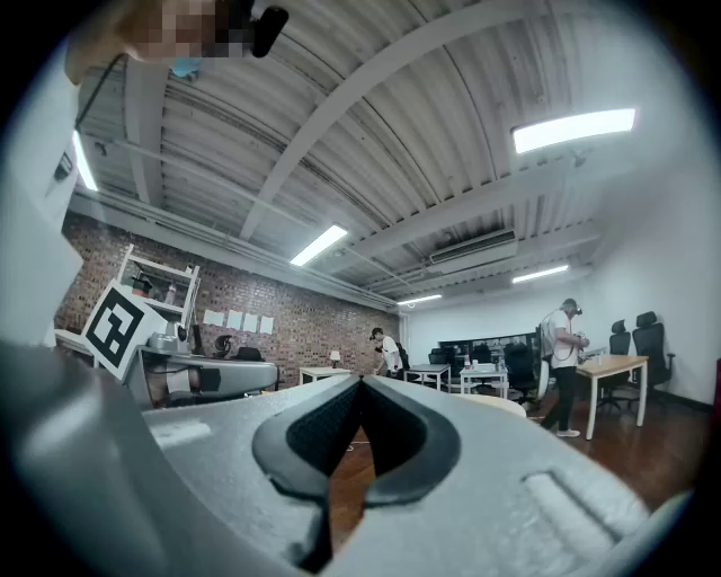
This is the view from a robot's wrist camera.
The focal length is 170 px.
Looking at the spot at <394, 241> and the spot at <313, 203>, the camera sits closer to the spot at <313, 203>.
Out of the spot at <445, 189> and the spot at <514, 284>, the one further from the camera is the spot at <514, 284>.
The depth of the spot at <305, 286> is 3.5 m.
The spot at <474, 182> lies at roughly 1.6 m from the camera.
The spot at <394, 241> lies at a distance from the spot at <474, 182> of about 1.3 m.
